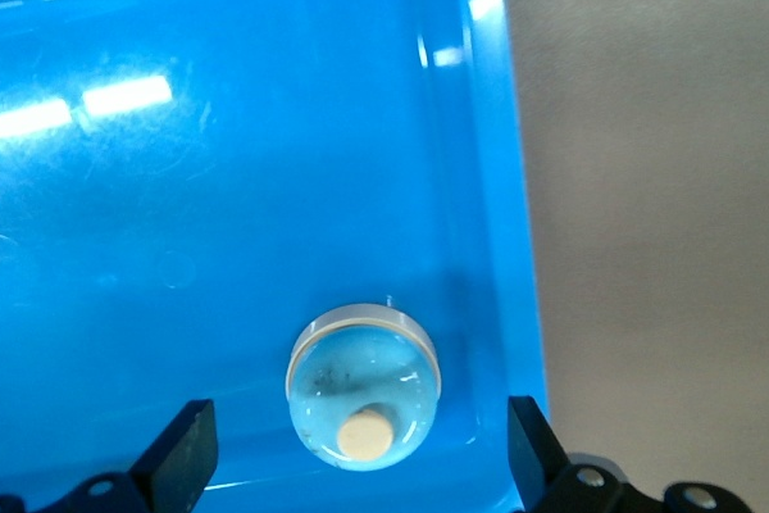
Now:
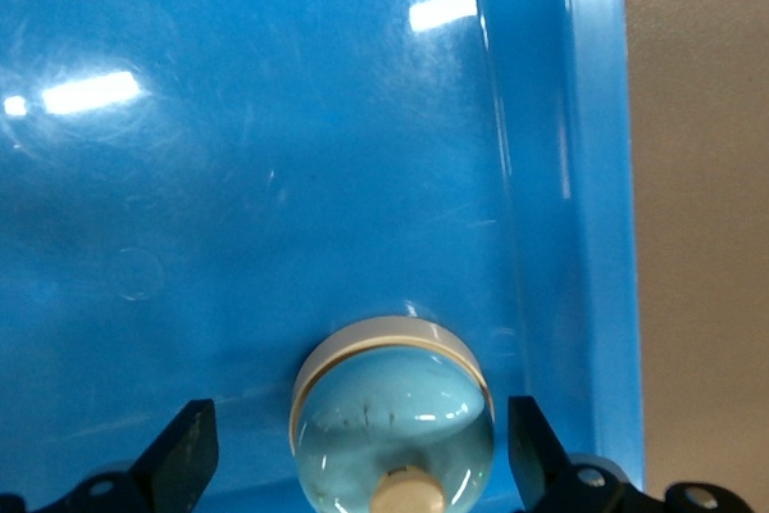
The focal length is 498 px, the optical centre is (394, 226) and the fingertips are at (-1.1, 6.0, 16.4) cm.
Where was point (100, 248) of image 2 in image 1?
[148, 246]
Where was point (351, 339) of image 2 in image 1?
[330, 320]
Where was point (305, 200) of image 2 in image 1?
[302, 202]
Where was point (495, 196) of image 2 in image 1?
[437, 198]
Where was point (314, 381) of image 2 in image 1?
[303, 351]
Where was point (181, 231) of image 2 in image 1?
[210, 230]
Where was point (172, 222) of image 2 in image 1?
[203, 223]
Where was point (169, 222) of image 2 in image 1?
[201, 223]
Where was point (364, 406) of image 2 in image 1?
[339, 370]
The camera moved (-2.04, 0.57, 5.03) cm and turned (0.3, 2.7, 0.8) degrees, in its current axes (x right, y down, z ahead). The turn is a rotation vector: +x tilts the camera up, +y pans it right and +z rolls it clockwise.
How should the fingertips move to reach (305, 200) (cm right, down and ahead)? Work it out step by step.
In image 1: (302, 202)
Lens distortion: small
Without the rotation = (302, 202) rotated by (-0.3, -2.7, -0.8) degrees = (277, 206)
Parallax in x = 277 − 305 = -28 px
Pixels from centre = 277 − 394 = -117 px
Depth = (focal length × move right − pixels from centre × move ahead) / parallax = (498 × (-2.04) − (-117) × 5.03) / (-28) = (-1015.92 − (-588.51)) / (-28) = -427.41 / (-28) = 15.3 cm
Right of the camera = (x − centre x) × depth / focal length = (305 − 394) × 15.3 / 498 = -2.7 cm
Down from the camera = (y − centre y) × depth / focal length = (200 − 226) × 15.3 / 498 = -0.8 cm
Offset = (right, down, depth) − fingertips = (-2.7, -0.8, 15.3) − (-1.1, 6.0, 16.4) = (-1.6, -6.8, -1.1) cm
Between the fingers? no
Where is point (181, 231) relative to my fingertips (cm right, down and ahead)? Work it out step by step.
In image 1: (210, 230)
Lens distortion: small
Without the rotation = (210, 230) rotated by (-0.3, -2.7, -0.8) degrees = (183, 235)
Parallax in y = 235 − 231 = 4 px, too small to triangulate
Depth by eye ≈ 14.5 cm
Right of the camera = (x − centre x) × depth / focal length = (181 − 394) × 14.5 / 498 = -6.2 cm
Down from the camera = (y − centre y) × depth / focal length = (231 − 226) × 14.5 / 498 = 0.1 cm
Offset = (right, down, depth) − fingertips = (-6.2, 0.1, 14.5) − (-1.1, 6.0, 16.4) = (-5.1, -5.9, -1.9) cm
Between the fingers? no
